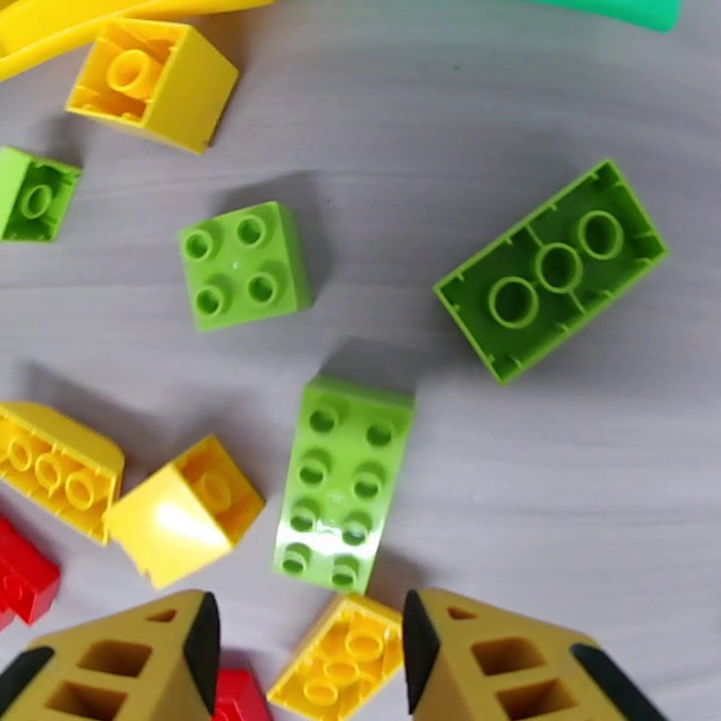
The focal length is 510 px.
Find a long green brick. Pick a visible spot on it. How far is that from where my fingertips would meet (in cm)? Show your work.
Where the fingertips would meet: pixel (331, 612), depth ≈ 9.0 cm
Long green brick: pixel (342, 479), depth ≈ 13.3 cm
Forward = object depth - fingertip depth = 13.3 - 9.0 = 4.3 cm
Right of the fingertips ≈ 0.4 cm
Down from the fingertips ≈ -1.8 cm
Total distance = √(forward² + right² + down²) = √(4.3² + 0.4² + (-1.8)²) = 4.7 cm
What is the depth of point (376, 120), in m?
0.142
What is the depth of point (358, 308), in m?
0.153
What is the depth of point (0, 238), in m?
0.141
